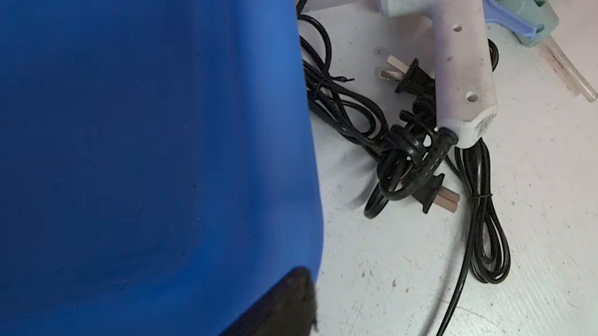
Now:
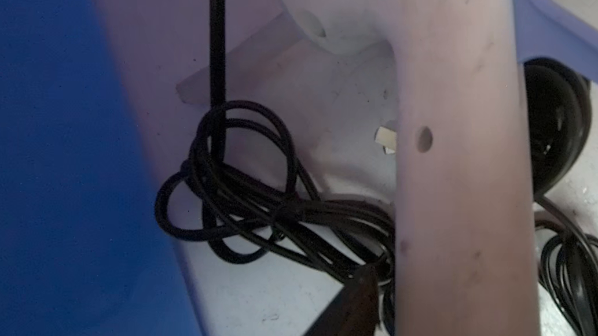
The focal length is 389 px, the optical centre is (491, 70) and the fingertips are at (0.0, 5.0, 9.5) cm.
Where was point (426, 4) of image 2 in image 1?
out of view
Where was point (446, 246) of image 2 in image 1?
[470, 56]
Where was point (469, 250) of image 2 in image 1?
[479, 58]
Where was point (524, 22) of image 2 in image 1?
[485, 10]
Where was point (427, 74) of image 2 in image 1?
[458, 10]
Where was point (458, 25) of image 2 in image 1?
out of view
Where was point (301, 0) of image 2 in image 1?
out of view
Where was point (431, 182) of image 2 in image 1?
[461, 40]
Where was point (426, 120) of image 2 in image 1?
[458, 23]
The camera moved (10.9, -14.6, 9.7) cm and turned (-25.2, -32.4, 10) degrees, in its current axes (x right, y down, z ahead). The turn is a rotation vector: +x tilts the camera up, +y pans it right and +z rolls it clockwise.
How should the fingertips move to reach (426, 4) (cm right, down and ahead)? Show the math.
Same point in image 1: out of view, so can't triangulate
Depth by eye ~ 9.7 cm
Right of the camera ~ -1.6 cm
Down from the camera ~ -1.5 cm
Offset = (right, down, depth) - fingertips = (-1.6, -1.5, 9.7) - (0.0, 5.0, 9.5) = (-1.6, -6.5, 0.2) cm
If I closed now, would that point be between the fingertips? no
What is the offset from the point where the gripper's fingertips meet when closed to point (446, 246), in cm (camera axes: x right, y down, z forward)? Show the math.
Same point in image 1: (470, 56)
Lens distortion: small
With the camera's turn undone = (470, 56) rotated by (25.2, 32.4, -10) degrees = (705, -171)
Disparity in y = -171 - 246 = -417 px
Pixels from centre = -171 - 70 = -241 px
Depth = (focal length * move down - pixels from centre * move ahead) / disparity = (389 * (-14.6) - (-241) * 9.7) / (-417) = (-5679.4 - (-2337.7)) / (-417) = -3341.7 / (-417) = 8.0 cm
Right of the camera ~ -0.9 cm
Down from the camera ~ 3.4 cm
Offset = (right, down, depth) - fingertips = (-0.9, 3.4, 8.0) - (0.0, 5.0, 9.5) = (-0.9, -1.6, -1.5) cm
If I closed now, would that point be between the fingertips? no
